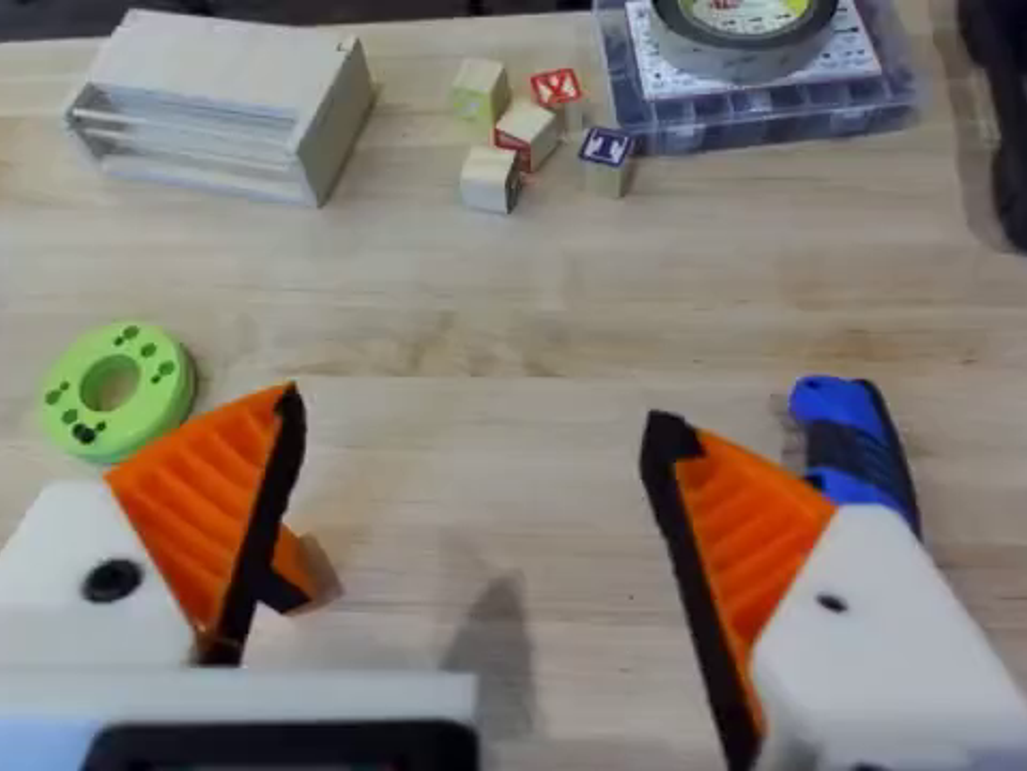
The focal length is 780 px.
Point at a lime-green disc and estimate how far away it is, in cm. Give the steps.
Position in the image: (118, 388)
Opposite edges: (46, 432), (183, 348)
Size in the image = sqrt((183 - 46)**2 + (432 - 348)**2) = 161 px
Actual size ~ 9.0 cm
Distance = focal length * actual size / size in the image = 780 * 9.0 / 161 = 43.6 cm
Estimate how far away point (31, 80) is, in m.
0.632
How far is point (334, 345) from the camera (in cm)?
47.9
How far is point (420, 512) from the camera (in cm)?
42.2
